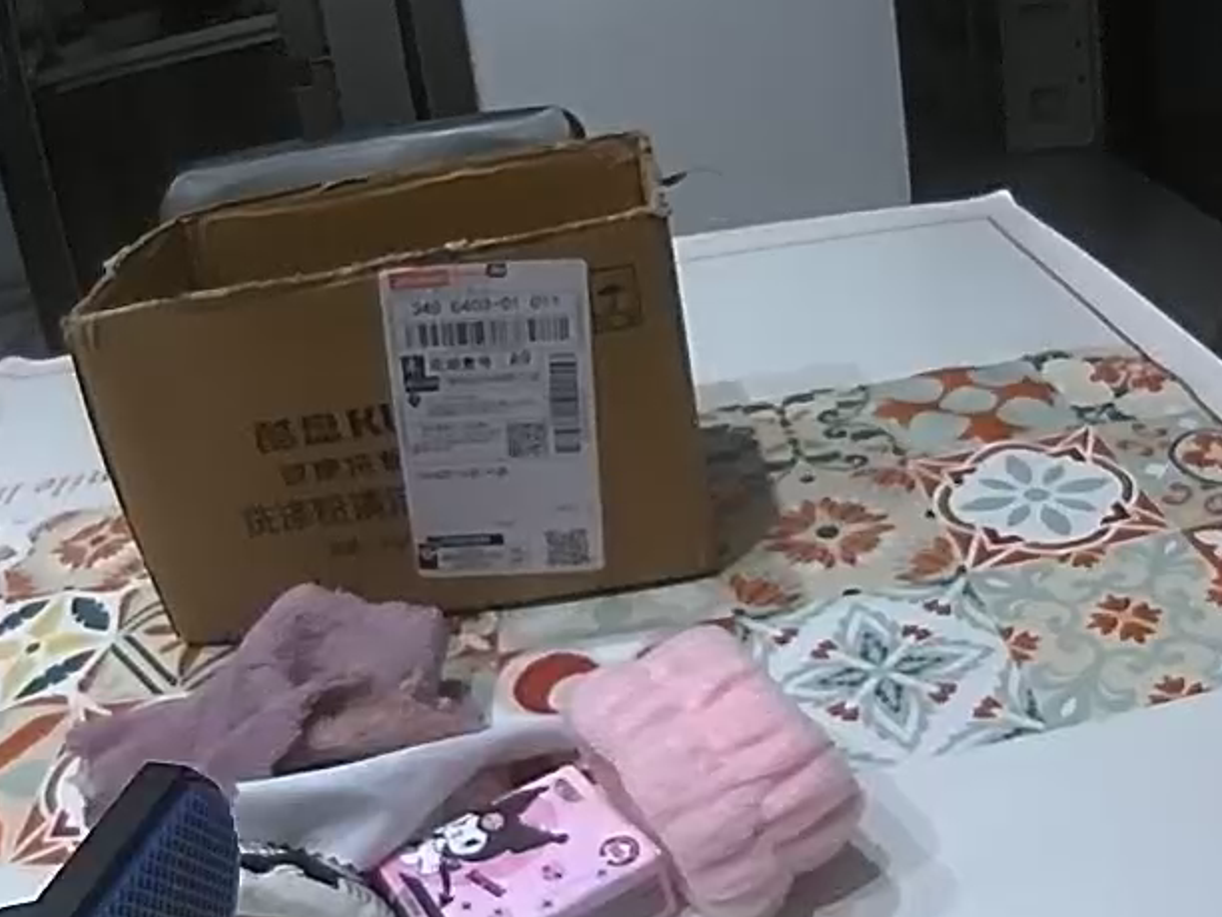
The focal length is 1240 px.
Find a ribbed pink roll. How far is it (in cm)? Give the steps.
Location: (691, 732)
Edge pixels: (642, 820), (797, 708)
Apparent size = √((797 - 642)² + (820 - 708)²) = 191 px
Actual size ≈ 5.0 cm
Distance from the camera = focal length · actual size / apparent size = 1240 · 5.0 / 191 = 32.5 cm
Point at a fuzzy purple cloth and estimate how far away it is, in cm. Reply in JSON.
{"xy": [336, 678], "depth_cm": 34.6}
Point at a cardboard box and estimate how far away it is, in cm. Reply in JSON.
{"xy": [402, 390], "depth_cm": 43.4}
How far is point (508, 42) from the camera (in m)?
1.599
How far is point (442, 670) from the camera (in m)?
0.415
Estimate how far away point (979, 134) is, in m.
3.817
